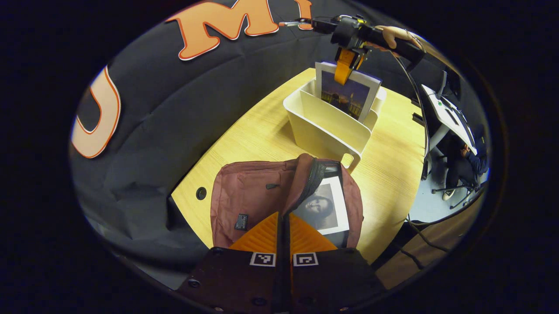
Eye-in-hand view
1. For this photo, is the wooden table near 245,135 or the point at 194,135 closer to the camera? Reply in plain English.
Between the wooden table near 245,135 and the point at 194,135, the lens is nearest to the point at 194,135.
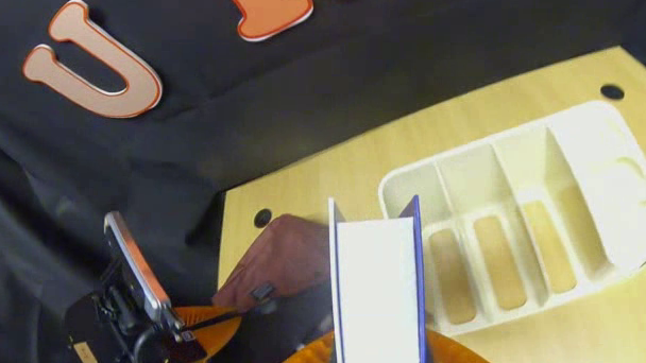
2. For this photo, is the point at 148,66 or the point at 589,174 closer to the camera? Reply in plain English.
Between the point at 148,66 and the point at 589,174, the lens is nearest to the point at 589,174.
